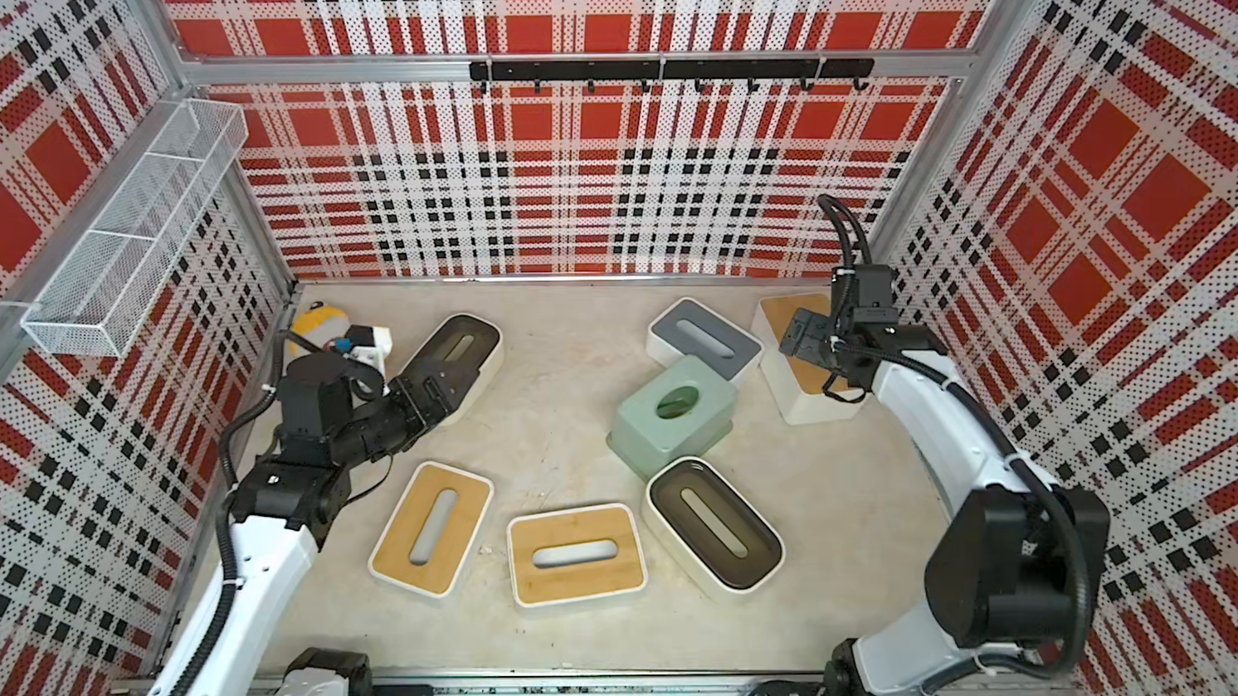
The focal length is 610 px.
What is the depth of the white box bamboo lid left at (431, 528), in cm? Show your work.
Real size: about 17.6 cm
Endpoints: (409, 590), (453, 467)
Size in the image = sqrt((453 - 409)^2 + (590 - 467)^2) = 131 px
Distance = focal length * real size / size in the image = 610 * 17.6 / 131 = 82.0 cm
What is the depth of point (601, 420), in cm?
102.3
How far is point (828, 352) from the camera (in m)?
0.737
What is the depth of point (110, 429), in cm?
78.6
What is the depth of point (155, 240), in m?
0.710
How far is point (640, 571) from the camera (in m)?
0.808
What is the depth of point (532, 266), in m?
1.267
